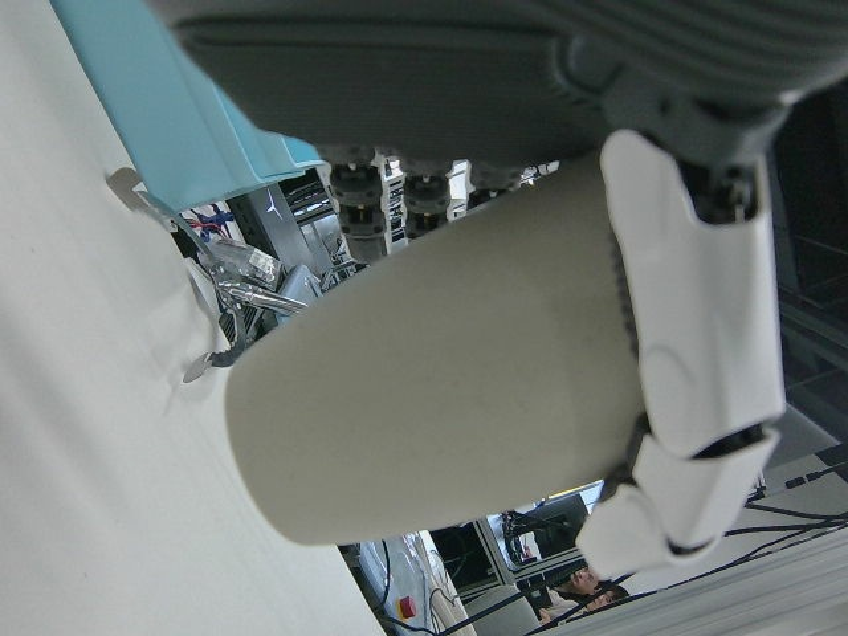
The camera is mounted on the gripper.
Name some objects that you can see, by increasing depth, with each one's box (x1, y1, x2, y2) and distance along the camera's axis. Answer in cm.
light blue box: [52, 0, 319, 211]; 48.9 cm
red emergency stop button: [398, 596, 416, 619]; 87.1 cm

